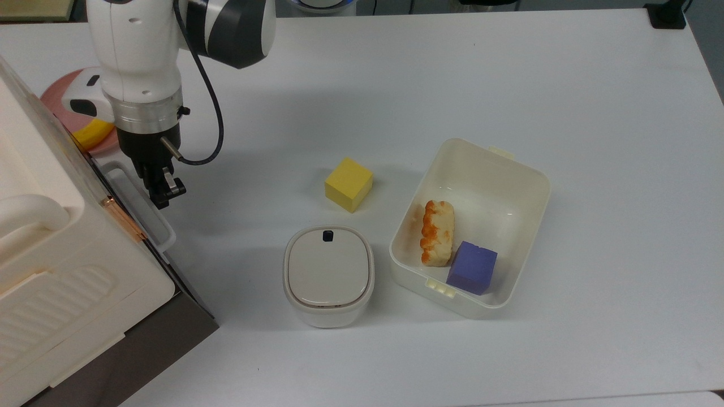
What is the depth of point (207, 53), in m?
0.60
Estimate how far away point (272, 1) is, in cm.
59.0
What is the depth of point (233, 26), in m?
0.56
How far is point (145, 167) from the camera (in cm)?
66.2
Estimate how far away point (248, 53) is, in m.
0.59
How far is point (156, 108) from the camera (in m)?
0.57
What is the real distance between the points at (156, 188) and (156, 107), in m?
0.18
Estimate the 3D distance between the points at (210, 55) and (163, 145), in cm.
12.5
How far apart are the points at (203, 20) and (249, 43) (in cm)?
5.5
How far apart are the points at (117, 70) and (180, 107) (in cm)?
9.1
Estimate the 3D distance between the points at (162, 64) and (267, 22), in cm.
12.8
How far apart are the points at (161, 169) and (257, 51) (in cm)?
20.0
